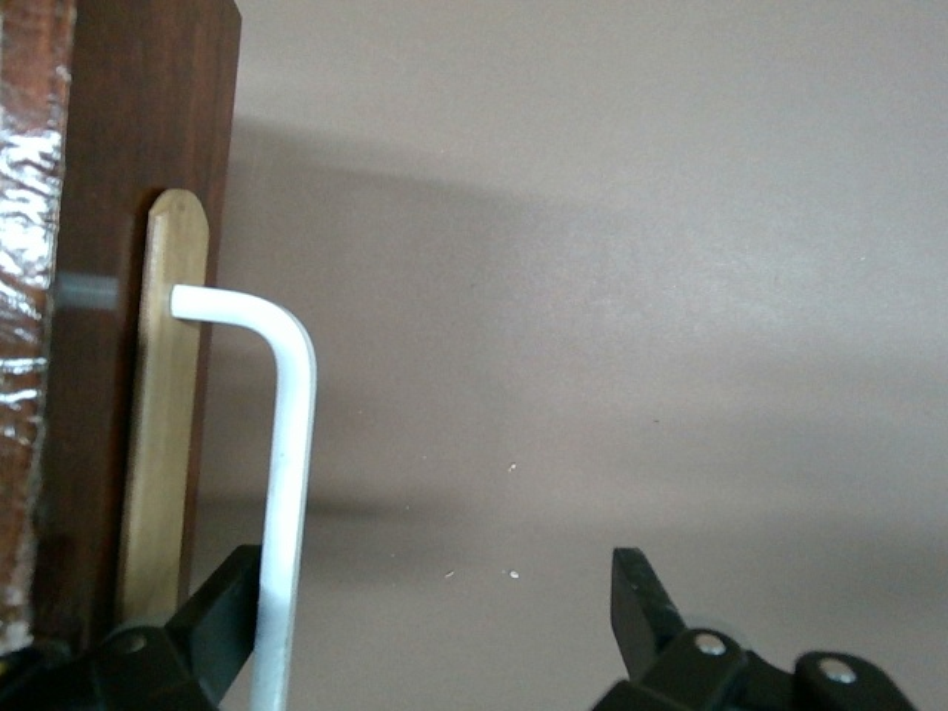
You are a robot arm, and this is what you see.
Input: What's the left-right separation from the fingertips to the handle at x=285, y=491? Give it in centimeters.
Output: left by 3.2 centimeters
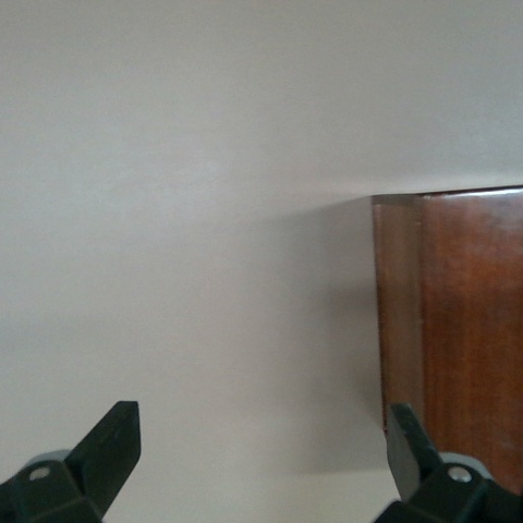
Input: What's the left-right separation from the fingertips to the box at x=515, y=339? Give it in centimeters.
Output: right by 21.5 centimeters
